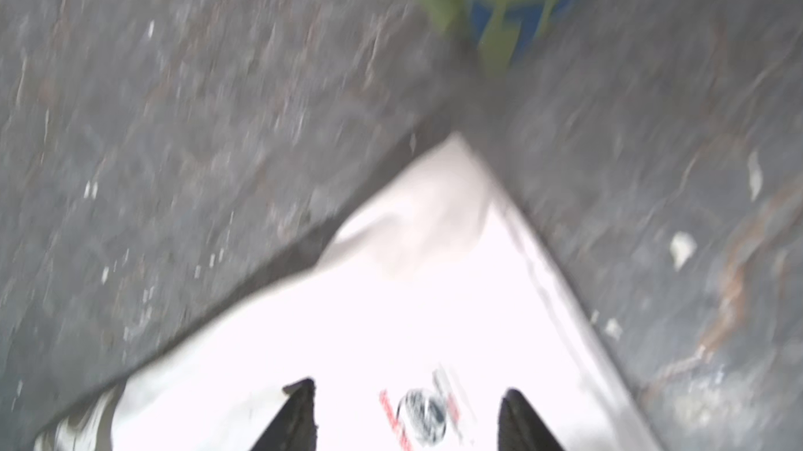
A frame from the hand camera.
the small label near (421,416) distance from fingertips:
4.1 inches
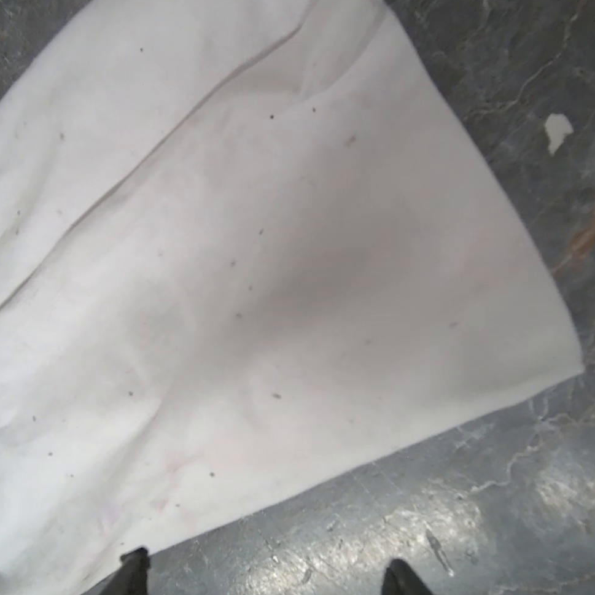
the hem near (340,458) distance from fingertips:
2.9 inches
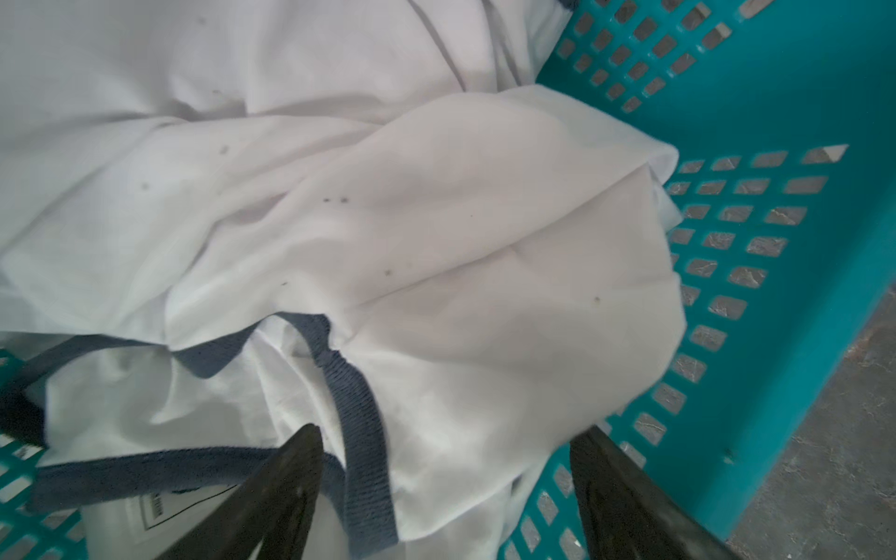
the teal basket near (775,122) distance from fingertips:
5.8 inches
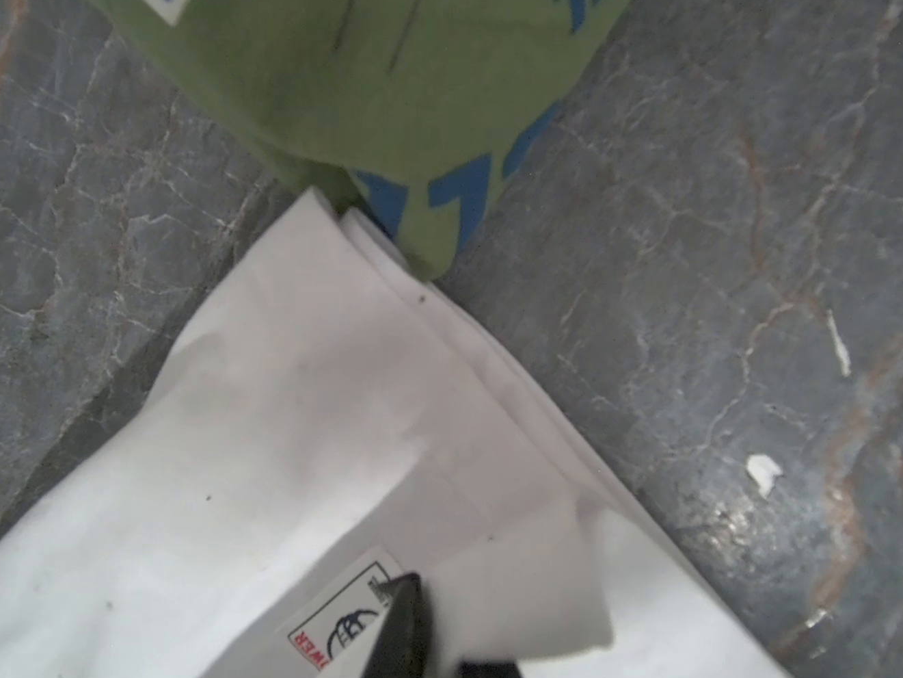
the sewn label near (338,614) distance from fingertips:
2.0 inches
